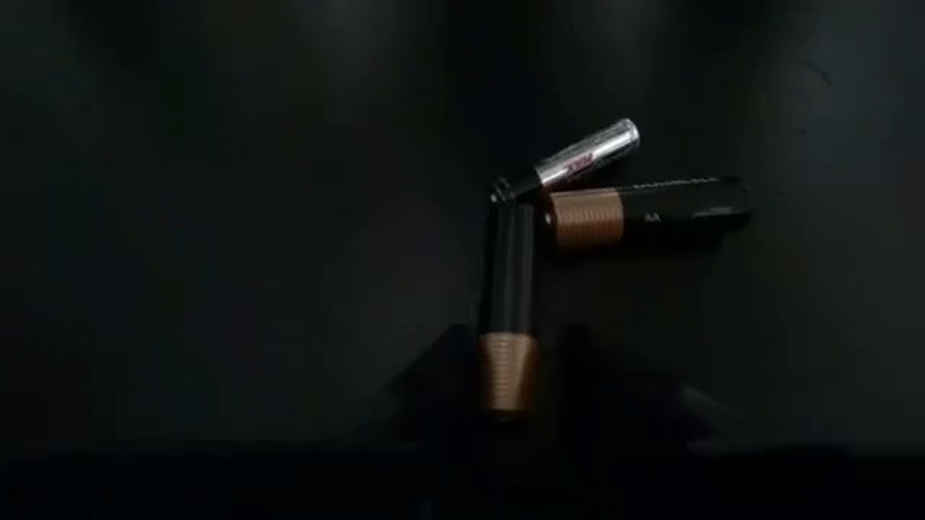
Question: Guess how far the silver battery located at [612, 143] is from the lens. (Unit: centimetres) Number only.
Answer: 12.0

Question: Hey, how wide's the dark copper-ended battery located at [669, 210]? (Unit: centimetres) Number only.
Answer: 1.4

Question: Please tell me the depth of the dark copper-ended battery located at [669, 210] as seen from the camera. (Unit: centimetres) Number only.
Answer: 11.2

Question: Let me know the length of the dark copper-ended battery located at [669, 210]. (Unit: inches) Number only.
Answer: 1.9

